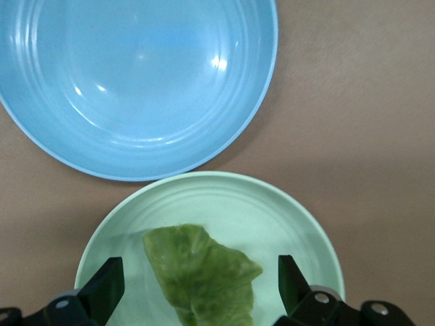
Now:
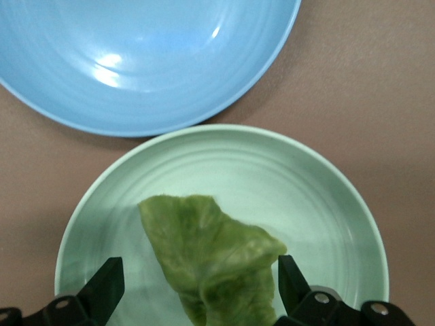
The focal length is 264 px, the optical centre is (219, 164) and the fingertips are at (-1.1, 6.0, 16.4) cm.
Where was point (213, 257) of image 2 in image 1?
[202, 276]
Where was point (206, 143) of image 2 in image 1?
[197, 183]
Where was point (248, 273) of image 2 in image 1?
[231, 289]
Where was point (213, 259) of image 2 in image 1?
[202, 279]
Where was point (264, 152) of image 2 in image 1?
[245, 190]
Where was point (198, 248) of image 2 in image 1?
[190, 269]
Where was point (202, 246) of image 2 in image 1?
[193, 268]
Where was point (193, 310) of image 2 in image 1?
[186, 320]
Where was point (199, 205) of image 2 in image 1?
[191, 233]
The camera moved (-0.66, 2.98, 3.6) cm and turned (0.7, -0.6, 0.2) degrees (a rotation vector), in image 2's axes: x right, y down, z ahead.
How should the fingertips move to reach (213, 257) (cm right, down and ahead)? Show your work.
Same point in image 1: (202, 276)
Lens distortion: small
Corrected for the turn = (202, 276) rotated by (-0.7, 0.6, -0.2) degrees = (205, 280)
Shift in y = 280 - 257 = 23 px
Pixels from centre = 280 - 164 = 116 px
Depth = (focal length * move down - pixels from centre * move ahead) / shift = (264 * 2.98 - 116 * 3.6) / 23 = (786.72 - 417.6) / 23 = 369.12 / 23 = 16.0 cm
Right of the camera = (x - centre x) * depth / focal length = (213 - 219) * 16.0 / 264 = -0.4 cm
Down from the camera = (y - centre y) * depth / focal length = (257 - 164) * 16.0 / 264 = 5.6 cm
Offset = (right, down, depth) - fingertips = (-0.4, 5.6, 16.0) - (-1.1, 6.0, 16.4) = (0.7, -0.4, -0.4) cm
Between the fingers? yes
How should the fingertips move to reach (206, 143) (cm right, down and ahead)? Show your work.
Same point in image 1: (197, 183)
Lens distortion: small
Corrected for the turn = (197, 183) rotated by (-0.7, 0.6, -0.2) degrees = (200, 186)
Shift in y = 186 - 143 = 43 px
Pixels from centre = 186 - 164 = 22 px
Depth = (focal length * move down - pixels from centre * move ahead) / shift = (264 * 2.98 - 22 * 3.6) / 43 = (786.72 - 79.2) / 43 = 707.52 / 43 = 16.5 cm
Right of the camera = (x - centre x) * depth / focal length = (206 - 219) * 16.5 / 264 = -0.8 cm
Down from the camera = (y - centre y) * depth / focal length = (143 - 164) * 16.5 / 264 = -1.3 cm
Offset = (right, down, depth) - fingertips = (-0.8, -1.3, 16.5) - (-1.1, 6.0, 16.4) = (0.3, -7.3, 0.1) cm
Between the fingers? no
